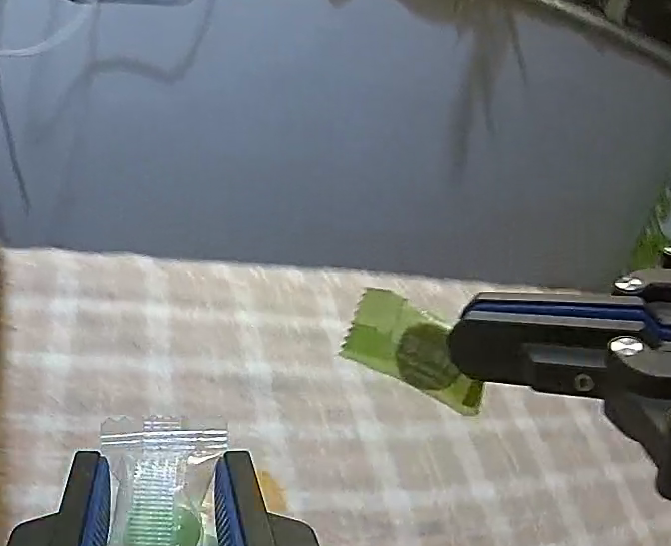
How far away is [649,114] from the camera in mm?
883

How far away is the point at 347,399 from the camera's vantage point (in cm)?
29.7

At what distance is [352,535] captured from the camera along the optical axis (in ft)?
0.763

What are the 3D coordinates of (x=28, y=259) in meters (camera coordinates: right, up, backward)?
(-0.167, 0.009, -0.307)

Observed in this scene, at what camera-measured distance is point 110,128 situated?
68.5cm

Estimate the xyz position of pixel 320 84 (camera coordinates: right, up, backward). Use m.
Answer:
(-0.010, 0.228, -0.728)

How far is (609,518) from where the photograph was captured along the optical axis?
0.282 metres

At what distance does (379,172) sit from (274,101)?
175 millimetres

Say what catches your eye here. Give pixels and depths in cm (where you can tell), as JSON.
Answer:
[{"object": "clear-wrapped green candy", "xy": [162, 513]}, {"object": "green packet", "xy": [406, 348], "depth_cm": 17.3}]

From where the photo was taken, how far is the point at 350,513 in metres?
0.242

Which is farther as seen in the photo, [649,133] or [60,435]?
[649,133]

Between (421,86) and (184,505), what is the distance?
28.61 inches

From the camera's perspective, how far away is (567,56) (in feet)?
2.600

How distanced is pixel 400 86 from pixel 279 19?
17.6 cm

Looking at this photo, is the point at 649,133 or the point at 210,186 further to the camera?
the point at 649,133

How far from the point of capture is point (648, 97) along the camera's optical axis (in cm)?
86.5

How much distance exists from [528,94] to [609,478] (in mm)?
626

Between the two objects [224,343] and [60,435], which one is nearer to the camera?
[60,435]
